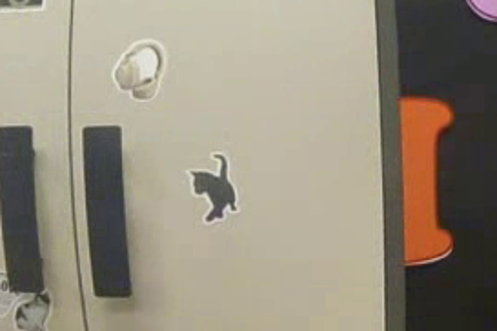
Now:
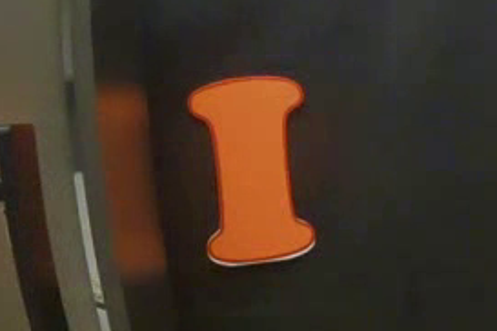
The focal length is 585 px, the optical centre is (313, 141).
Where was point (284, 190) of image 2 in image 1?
[432, 200]
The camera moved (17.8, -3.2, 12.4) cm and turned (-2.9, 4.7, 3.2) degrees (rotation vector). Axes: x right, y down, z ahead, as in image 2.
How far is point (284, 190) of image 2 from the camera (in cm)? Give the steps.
In image 1: (432, 200)
Lens distortion: too large to triangulate
Estimated depth ~ 91.2 cm
